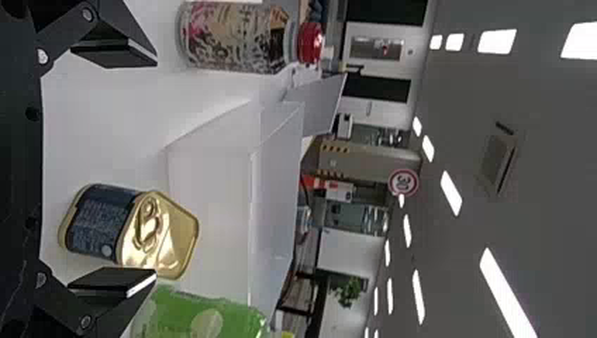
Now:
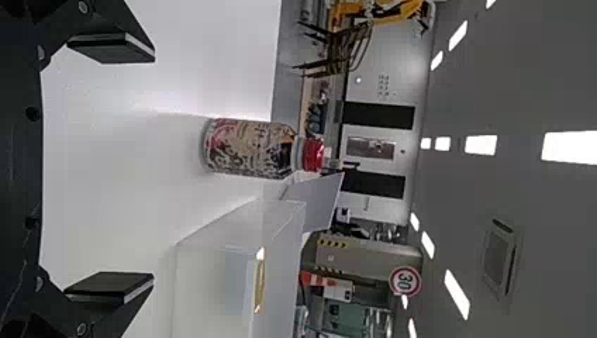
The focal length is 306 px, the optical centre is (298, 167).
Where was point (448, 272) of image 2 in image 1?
[445, 174]
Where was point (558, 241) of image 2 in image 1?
[558, 142]
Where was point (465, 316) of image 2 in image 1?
[456, 212]
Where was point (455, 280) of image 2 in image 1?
[451, 181]
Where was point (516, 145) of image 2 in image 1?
[535, 41]
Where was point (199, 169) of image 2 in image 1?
[179, 65]
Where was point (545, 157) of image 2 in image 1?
[566, 54]
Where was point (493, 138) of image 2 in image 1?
[511, 33]
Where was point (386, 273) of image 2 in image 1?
[385, 176]
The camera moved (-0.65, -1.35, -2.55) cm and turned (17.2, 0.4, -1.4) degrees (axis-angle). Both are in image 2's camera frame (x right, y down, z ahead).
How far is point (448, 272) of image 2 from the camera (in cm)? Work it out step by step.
In image 1: (445, 174)
Lens distortion: small
With the camera's turn undone = (445, 174) rotated by (-17.2, -0.4, 1.4) degrees = (449, 273)
Disparity in x = 449 - 448 = 1 px, too small to triangulate
Depth by eye ≈ 538.4 cm
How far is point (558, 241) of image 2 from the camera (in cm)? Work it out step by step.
In image 1: (558, 142)
Lens distortion: small
With the camera's turn undone = (558, 142) rotated by (-17.2, -0.4, 1.4) degrees = (560, 241)
Disparity in x = 560 - 558 = 2 px, too small to triangulate
Depth by eye ≈ 279.6 cm
